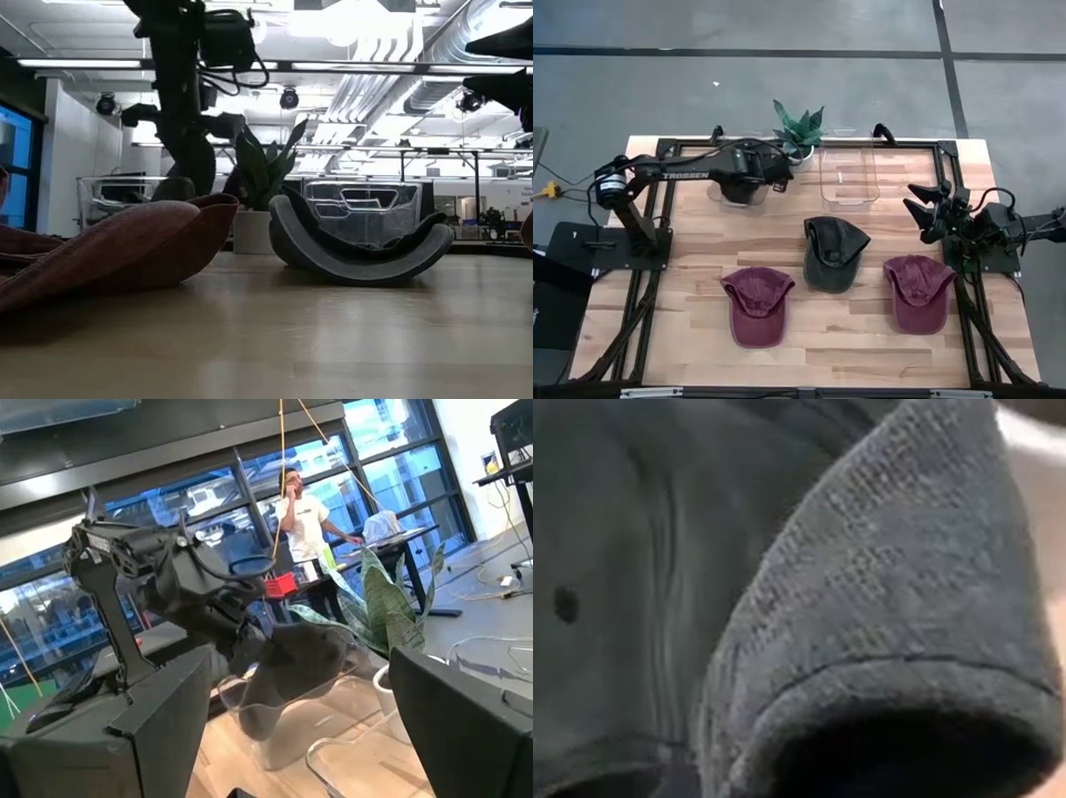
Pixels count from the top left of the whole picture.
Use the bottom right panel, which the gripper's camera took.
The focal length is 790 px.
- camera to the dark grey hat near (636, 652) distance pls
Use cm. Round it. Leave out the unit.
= 16
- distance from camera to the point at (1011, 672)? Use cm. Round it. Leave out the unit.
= 7
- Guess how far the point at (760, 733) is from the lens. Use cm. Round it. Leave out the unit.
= 8
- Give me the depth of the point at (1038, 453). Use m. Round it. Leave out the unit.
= 0.19
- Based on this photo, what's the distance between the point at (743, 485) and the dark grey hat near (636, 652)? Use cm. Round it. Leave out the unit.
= 4
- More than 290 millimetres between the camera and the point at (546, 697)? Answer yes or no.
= No
